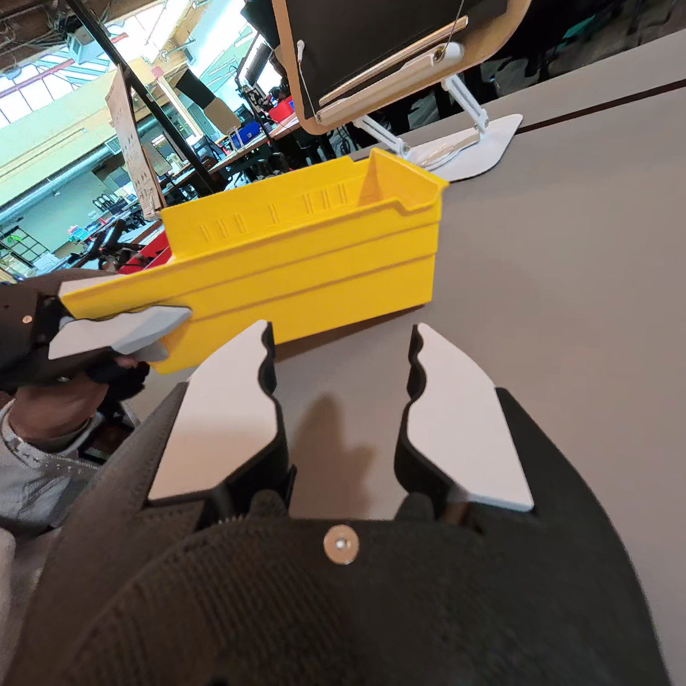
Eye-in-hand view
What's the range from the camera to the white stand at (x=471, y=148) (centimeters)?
44.1 cm
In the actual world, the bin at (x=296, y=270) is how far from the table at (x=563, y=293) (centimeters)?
20.1 cm
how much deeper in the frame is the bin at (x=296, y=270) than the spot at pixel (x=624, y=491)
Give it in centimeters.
8.6 cm
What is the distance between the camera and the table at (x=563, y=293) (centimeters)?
22.0 cm
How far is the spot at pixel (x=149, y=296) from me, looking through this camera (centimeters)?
21.6 cm
